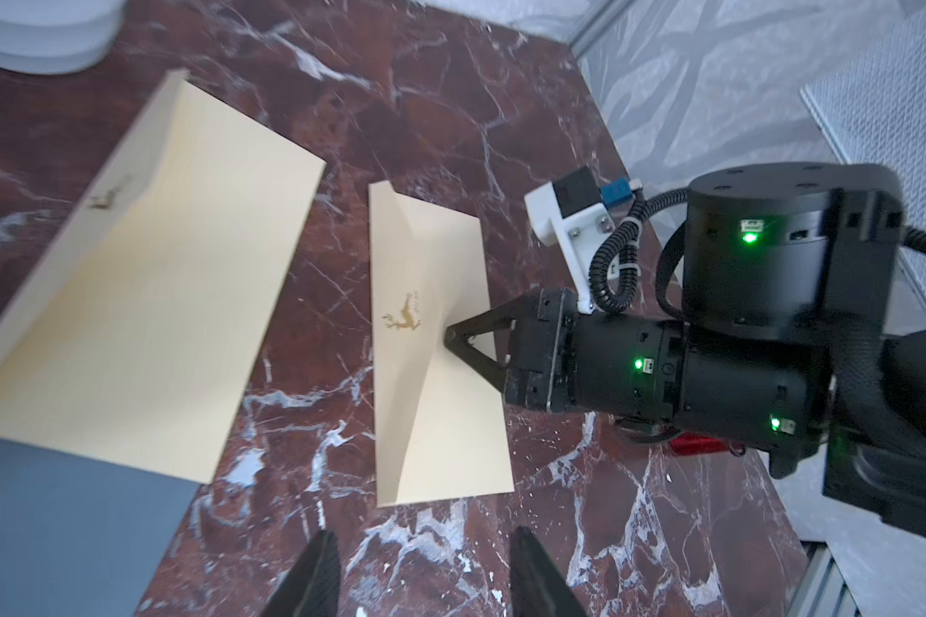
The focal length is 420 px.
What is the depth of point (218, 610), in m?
0.20
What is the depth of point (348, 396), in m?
0.27
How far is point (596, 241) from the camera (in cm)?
26.9
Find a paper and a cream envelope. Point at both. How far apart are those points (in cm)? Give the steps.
Paper: at (438, 410), depth ~ 30.4 cm
Cream envelope: at (110, 368), depth ~ 21.0 cm
Offset across the image ~ 17.2 cm
Depth offset = 30.4 - 21.0 = 9.4 cm
Distance = sqrt(offset across the image**2 + depth offset**2) = sqrt(17.2**2 + 9.4**2) = 19.6 cm
